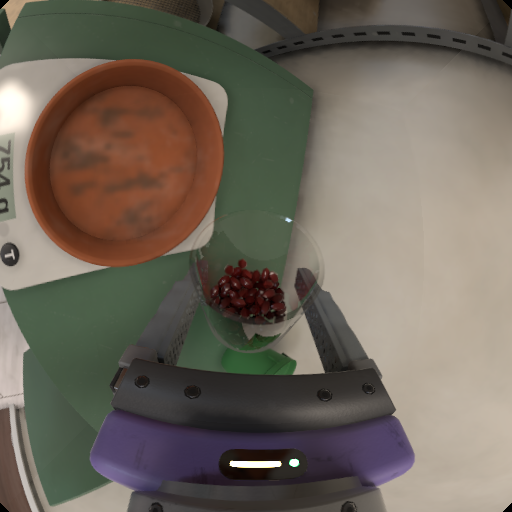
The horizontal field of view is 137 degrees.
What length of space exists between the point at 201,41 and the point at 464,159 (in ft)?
1.094

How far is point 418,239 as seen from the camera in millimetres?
231

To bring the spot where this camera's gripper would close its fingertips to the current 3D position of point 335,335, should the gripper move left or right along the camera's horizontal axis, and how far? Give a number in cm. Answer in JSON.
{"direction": "right", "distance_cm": 4.0}

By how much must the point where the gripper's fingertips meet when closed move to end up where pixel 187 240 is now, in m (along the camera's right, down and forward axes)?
(-0.064, -0.029, 0.034)

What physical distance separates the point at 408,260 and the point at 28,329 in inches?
17.77

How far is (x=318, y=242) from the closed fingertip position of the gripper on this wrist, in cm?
21.1

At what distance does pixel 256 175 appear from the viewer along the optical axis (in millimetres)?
259

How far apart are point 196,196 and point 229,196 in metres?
0.074

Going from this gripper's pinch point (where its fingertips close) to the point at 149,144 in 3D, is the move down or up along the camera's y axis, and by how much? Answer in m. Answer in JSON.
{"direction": "up", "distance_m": 0.098}

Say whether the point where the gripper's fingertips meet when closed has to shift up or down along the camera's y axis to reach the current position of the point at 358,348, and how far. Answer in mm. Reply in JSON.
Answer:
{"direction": "down", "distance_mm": 27}

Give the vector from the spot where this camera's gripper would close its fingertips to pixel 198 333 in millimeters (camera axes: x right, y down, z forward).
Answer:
(-79, 97, 118)

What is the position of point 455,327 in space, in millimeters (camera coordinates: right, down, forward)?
(285, 102, 199)

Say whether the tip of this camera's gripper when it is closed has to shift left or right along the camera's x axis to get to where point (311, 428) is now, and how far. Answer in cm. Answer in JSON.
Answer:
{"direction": "right", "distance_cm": 1.7}

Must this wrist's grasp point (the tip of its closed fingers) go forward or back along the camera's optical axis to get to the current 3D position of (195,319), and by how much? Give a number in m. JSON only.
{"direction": "forward", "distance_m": 0.104}

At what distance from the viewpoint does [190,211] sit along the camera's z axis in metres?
0.171

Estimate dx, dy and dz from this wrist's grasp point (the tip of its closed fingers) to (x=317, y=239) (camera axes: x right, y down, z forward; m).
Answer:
(0.105, -0.042, 0.179)

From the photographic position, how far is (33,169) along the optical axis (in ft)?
0.221

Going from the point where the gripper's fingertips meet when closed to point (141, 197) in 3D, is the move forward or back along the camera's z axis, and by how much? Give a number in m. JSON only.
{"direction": "back", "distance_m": 0.022}

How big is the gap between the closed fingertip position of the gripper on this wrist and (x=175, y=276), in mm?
105

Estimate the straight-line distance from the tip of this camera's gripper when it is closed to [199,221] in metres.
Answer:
0.061
